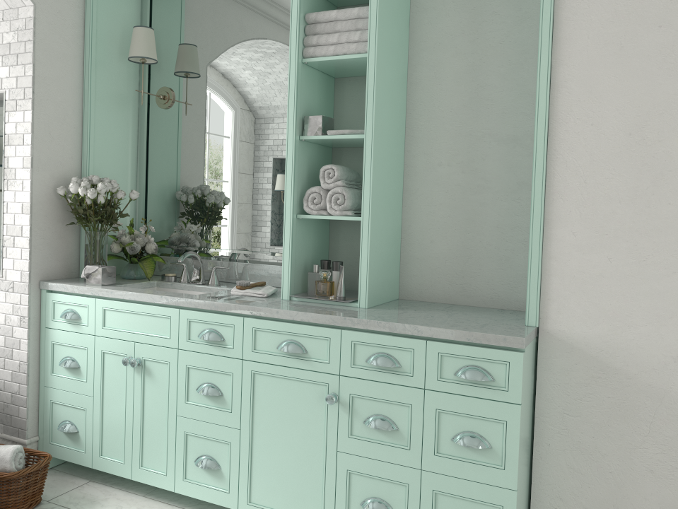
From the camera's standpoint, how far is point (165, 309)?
3320mm

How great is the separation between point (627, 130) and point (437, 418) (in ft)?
4.73

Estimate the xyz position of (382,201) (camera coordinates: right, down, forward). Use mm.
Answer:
(221, -274, 3206)

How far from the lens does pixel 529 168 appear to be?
125 inches

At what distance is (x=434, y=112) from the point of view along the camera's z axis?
337 centimetres

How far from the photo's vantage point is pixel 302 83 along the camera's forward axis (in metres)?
3.30

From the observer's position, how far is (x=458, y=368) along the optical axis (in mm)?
2641

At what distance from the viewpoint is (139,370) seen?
3.42 m

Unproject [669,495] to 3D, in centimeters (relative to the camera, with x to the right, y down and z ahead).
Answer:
(135, 98, 258)

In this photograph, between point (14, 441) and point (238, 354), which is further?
point (14, 441)

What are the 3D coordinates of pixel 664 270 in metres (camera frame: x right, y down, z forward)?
(1.33, 0.06, 2.55)

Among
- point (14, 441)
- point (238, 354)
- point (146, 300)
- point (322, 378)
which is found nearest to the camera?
point (322, 378)

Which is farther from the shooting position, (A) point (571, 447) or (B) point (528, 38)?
(B) point (528, 38)

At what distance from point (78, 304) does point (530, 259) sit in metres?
2.50

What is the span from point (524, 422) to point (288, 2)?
2703 millimetres

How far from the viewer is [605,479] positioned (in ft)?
8.81

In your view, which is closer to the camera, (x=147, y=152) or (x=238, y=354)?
(x=238, y=354)

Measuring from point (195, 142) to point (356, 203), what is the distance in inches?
55.3

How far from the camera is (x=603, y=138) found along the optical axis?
2.62m

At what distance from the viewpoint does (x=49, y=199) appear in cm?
375

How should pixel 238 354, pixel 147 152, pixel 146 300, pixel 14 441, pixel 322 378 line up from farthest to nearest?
pixel 147 152 → pixel 14 441 → pixel 146 300 → pixel 238 354 → pixel 322 378

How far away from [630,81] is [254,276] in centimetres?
235

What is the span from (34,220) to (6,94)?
775mm
